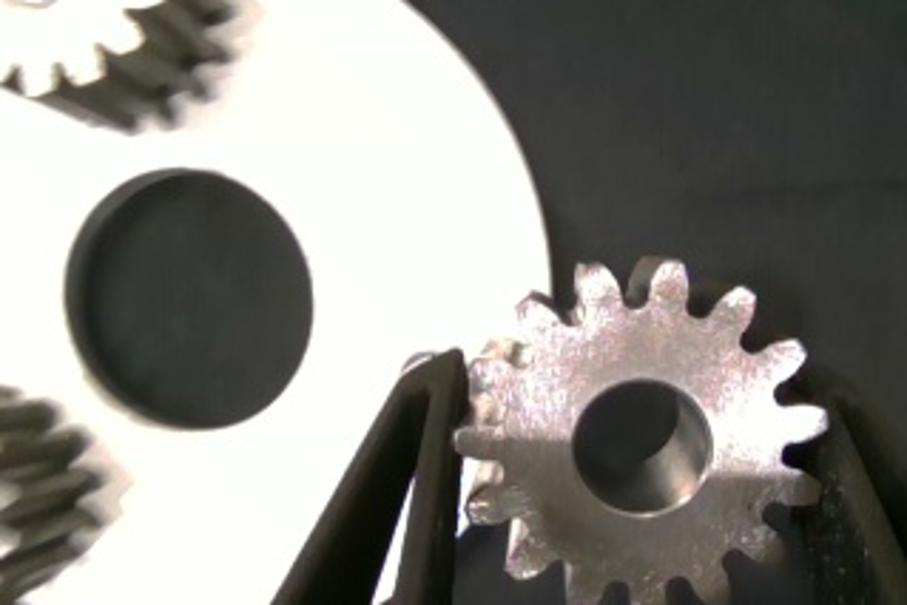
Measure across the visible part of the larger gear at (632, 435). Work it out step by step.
True span ~ 3.8 cm
Edge pixels: (520, 317), (743, 553)
Span in pixels = sqrt((743 - 520)**2 + (553 - 317)**2) = 325 px
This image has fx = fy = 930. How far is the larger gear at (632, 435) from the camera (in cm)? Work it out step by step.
Distance from the camera = focal length * true span / span in pixels = 930 * 3.8 / 325 = 10.9 cm
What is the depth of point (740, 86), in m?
0.18
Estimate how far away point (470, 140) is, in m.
0.17
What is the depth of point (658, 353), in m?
0.10
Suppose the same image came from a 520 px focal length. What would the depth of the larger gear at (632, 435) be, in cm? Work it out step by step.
Distance from the camera = focal length * true span / span in pixels = 520 * 3.8 / 325 = 6.1 cm
